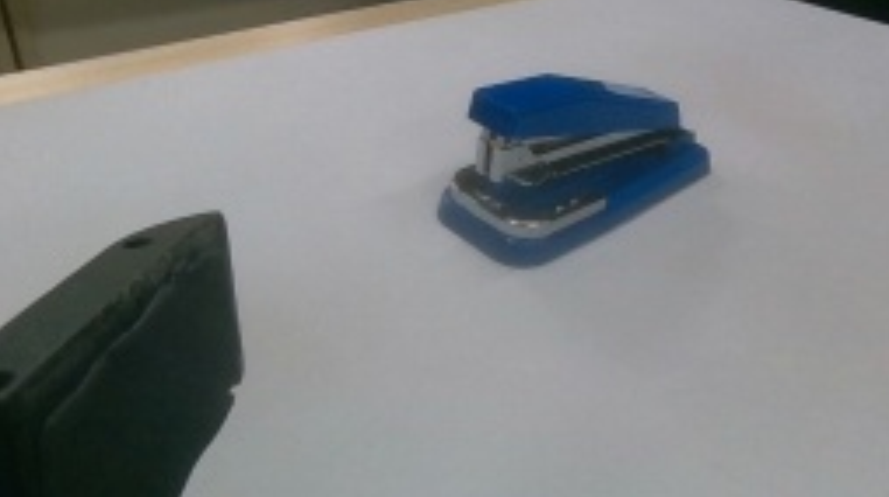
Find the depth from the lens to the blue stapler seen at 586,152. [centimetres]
32.3
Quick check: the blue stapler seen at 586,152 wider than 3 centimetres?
yep
